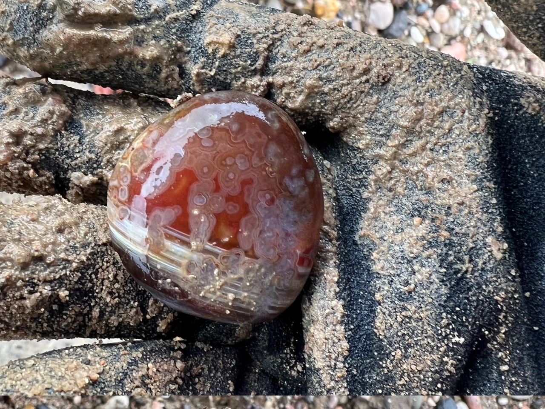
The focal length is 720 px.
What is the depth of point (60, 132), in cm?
14.5
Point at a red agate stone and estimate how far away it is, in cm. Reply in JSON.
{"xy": [219, 208], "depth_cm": 13.1}
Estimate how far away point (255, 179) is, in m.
0.132
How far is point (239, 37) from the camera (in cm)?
14.4
